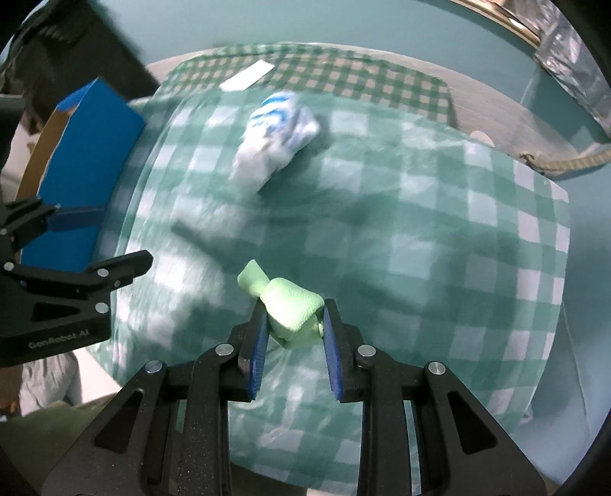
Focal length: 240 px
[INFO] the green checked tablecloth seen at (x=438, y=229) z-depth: 16.8 cm
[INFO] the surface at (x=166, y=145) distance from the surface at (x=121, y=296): 18.4 cm
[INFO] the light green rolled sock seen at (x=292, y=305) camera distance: 10.4 cm
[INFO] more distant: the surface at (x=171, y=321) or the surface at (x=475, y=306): the surface at (x=171, y=321)
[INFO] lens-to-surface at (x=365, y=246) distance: 17.7 cm
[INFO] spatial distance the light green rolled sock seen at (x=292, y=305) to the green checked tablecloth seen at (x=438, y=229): 14.2 cm
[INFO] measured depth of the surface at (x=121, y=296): 20.8 cm
